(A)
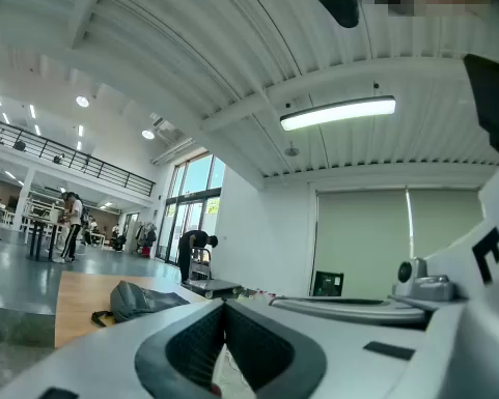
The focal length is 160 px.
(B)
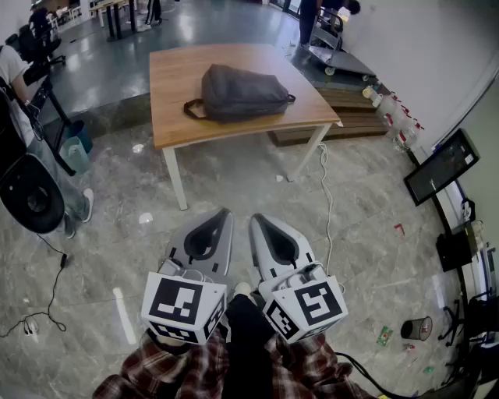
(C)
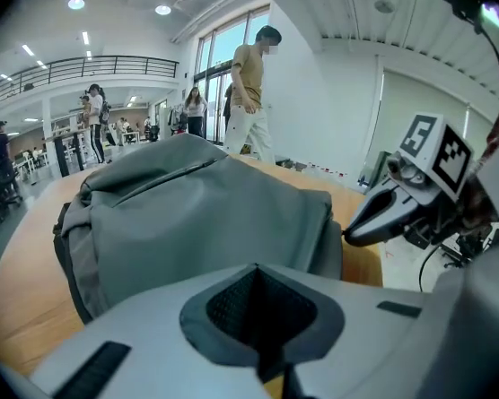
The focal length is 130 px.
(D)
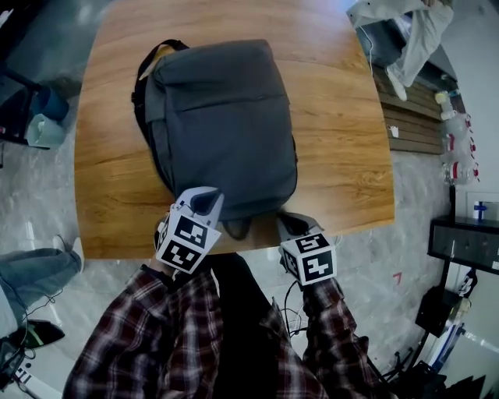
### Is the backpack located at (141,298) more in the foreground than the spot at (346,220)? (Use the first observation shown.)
Yep.

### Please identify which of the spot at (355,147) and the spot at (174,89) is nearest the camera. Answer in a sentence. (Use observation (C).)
The nearer one is the spot at (355,147).

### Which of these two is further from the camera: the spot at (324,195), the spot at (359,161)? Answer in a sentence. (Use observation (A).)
The spot at (324,195), it's more distant.

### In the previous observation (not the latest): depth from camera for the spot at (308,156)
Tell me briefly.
Depth: 2.41m.

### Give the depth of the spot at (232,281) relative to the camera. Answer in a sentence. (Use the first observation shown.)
It's 3.16m away.

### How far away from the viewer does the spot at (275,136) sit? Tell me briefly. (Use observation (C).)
Roughly 2.66m from the viewpoint.

